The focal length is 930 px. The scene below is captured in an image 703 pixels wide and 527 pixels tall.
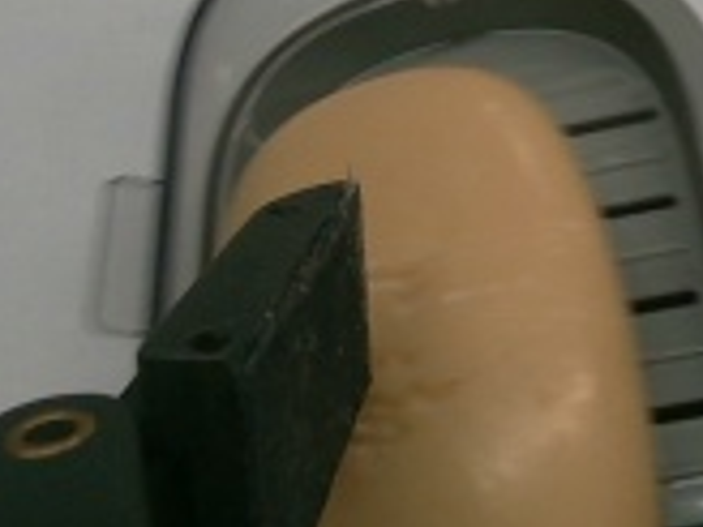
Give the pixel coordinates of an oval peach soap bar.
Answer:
[486,387]

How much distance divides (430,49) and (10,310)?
0.090m

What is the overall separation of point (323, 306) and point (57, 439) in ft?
0.077

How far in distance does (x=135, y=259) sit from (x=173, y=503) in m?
0.117

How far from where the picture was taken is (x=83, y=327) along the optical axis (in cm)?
18.1

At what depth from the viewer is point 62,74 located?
0.207m

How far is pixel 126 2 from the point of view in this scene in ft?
0.705

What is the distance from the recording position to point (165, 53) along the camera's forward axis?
20.8cm

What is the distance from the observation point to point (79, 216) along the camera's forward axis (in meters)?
0.192

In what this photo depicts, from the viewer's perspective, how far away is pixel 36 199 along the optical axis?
0.636 feet

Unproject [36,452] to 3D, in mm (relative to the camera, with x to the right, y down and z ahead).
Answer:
(-21, 13, 70)

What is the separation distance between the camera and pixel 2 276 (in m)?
0.187

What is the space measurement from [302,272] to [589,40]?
85 millimetres

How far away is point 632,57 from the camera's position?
0.141m

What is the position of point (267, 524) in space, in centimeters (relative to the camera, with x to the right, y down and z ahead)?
(-0.6, 1.9, 7.4)
